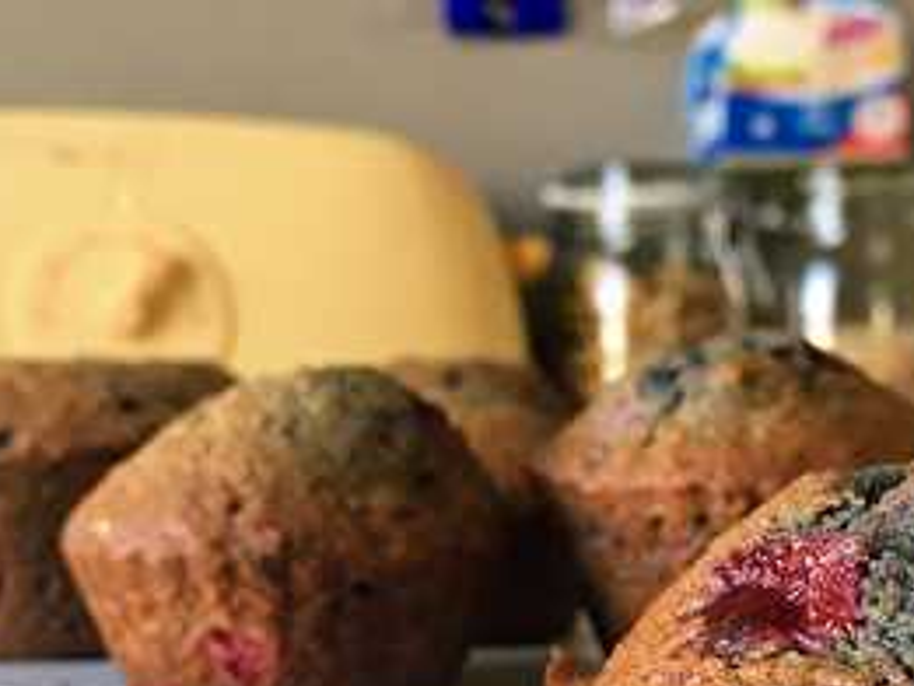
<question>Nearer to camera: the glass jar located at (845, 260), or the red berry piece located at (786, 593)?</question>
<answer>The red berry piece.</answer>
